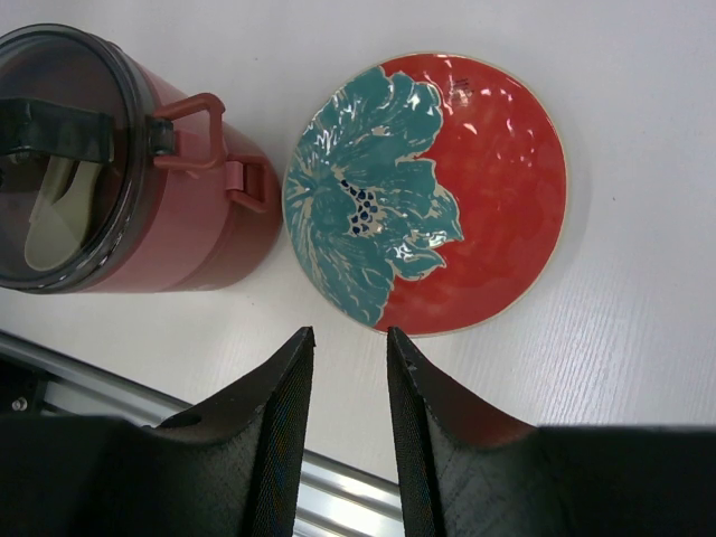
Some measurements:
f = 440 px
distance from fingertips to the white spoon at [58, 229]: 184 mm
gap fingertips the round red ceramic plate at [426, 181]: 221 mm
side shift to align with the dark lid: 128 mm to the left
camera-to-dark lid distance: 200 mm
